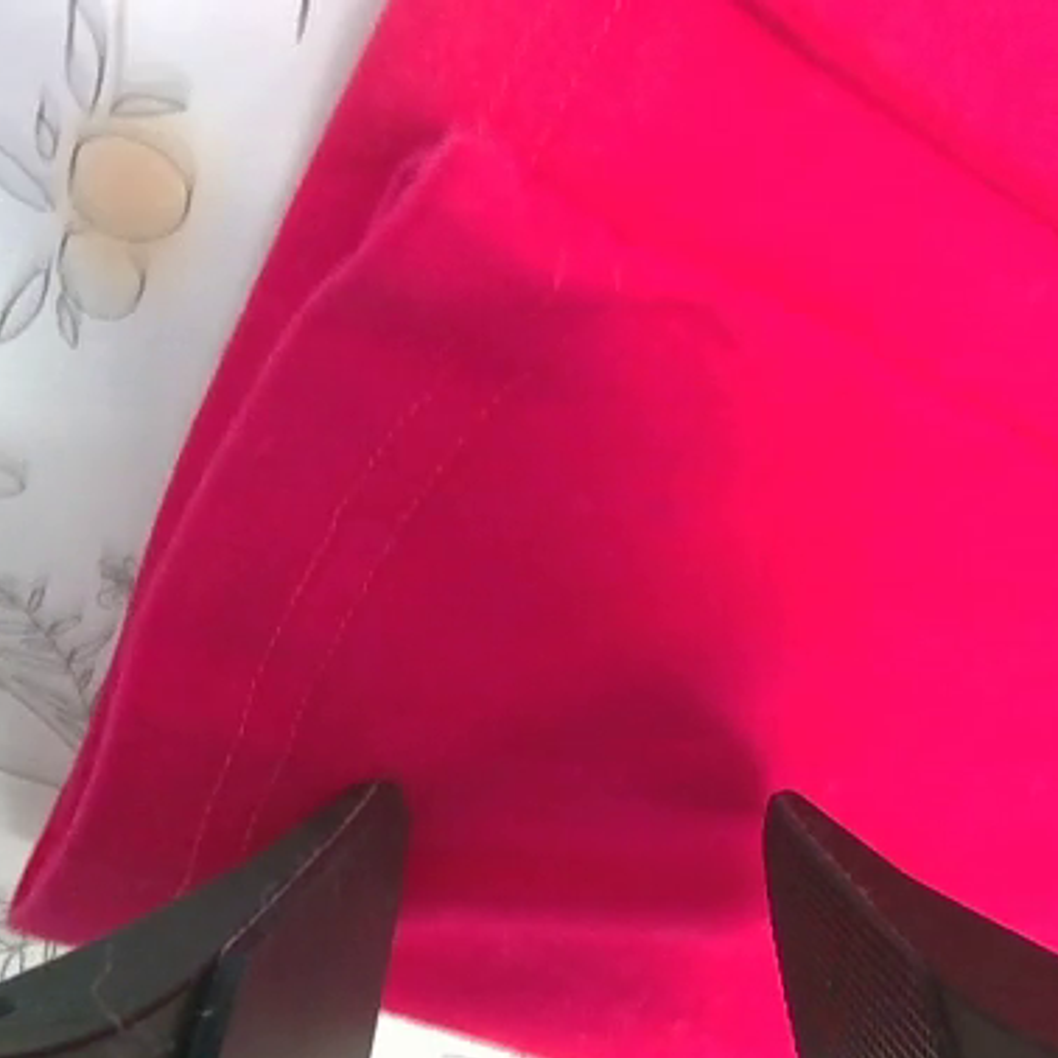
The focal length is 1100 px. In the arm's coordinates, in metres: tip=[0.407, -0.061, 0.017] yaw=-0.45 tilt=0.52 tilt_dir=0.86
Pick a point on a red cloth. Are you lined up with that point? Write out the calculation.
Red cloth: pixel (936, 418)
Going straight down, the gripper lands at: (568, 800)
Offset right in the picture: about 0.047 m
Offset up in the picture: about 0.052 m
Picture right, in the arm's axes = (cos(yaw), sin(yaw)) = (cos(-0.45), sin(-0.45)) = (0.900, -0.435)
Picture up, in the arm's axes = (-sin(yaw), cos(yaw)) = (0.435, 0.900)
Move = offset right * picture right + offset up * picture up = 0.047 * (0.900, -0.435) + 0.052 * (0.435, 0.900) = (0.065, 0.026) m
Goal = tip + move = (0.407, -0.061) + (0.065, 0.026) = (0.472, -0.035) m
Distance to move = sqrt(0.065^2 + 0.026^2) = 0.070 m
Lined up (within 0.02 m)? 0.070 >= 0.02, so no
